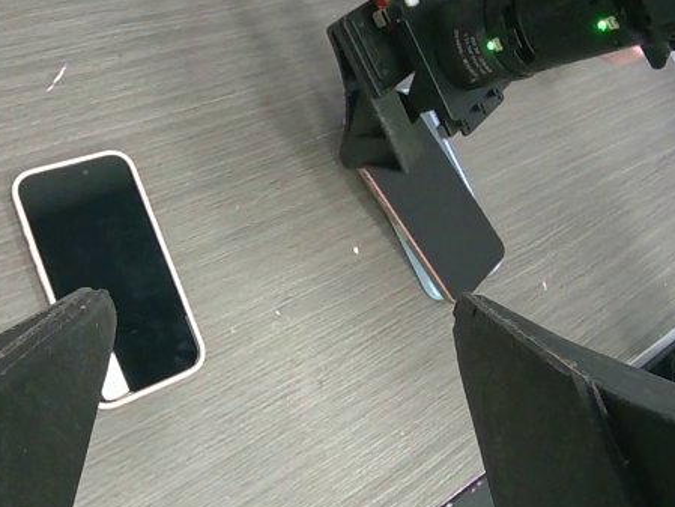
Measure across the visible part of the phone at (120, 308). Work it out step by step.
Real size: about 15.1 cm
Edges: (63, 161), (153, 391)
Apparent size = sqrt((153 - 63)^2 + (391 - 161)^2) = 247 px
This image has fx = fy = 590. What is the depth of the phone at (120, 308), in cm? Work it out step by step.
Depth = focal length * real size / apparent size = 590 * 15.1 / 247 = 36.1 cm
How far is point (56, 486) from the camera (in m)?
0.113
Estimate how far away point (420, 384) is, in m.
0.433
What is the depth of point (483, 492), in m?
0.429
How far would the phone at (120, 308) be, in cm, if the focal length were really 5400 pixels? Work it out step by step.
Depth = focal length * real size / apparent size = 5400 * 15.1 / 247 = 330.1 cm
